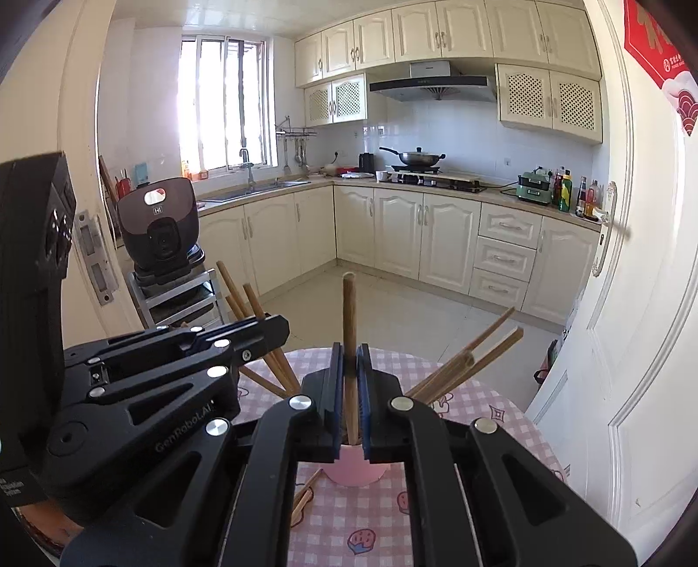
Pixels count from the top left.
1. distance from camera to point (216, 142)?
Roughly 182.3 cm from the viewpoint.
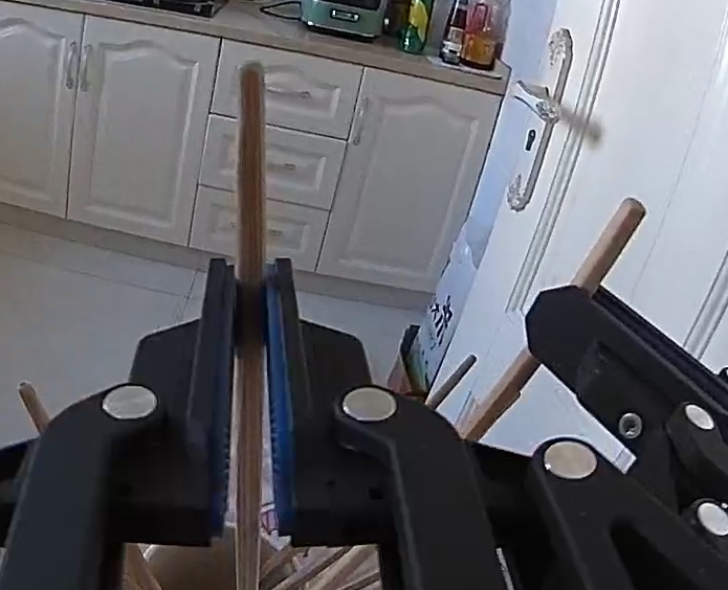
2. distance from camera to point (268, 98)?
Roughly 172.3 cm from the viewpoint.
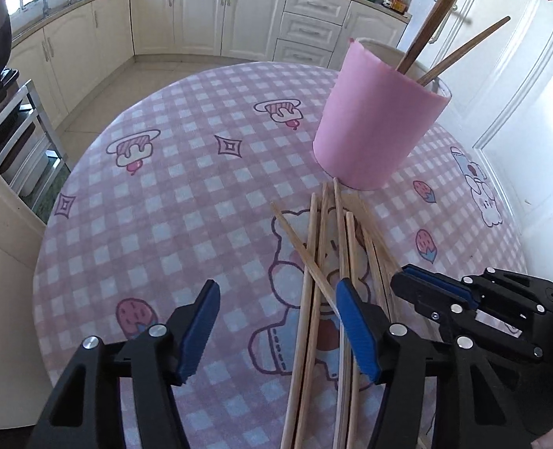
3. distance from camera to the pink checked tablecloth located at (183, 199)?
Roughly 16.7 cm from the viewpoint.
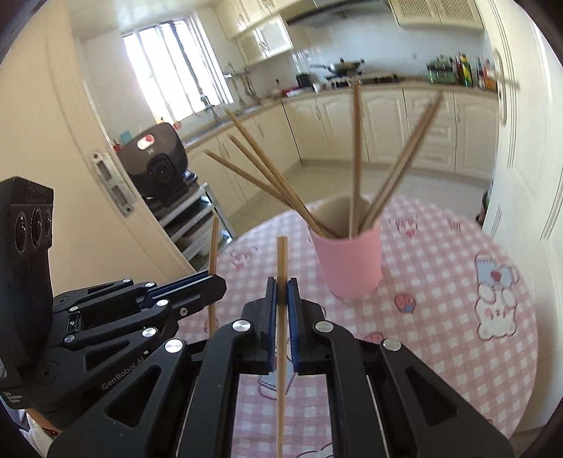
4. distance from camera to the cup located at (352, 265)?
Roughly 22.4 cm from the viewpoint.
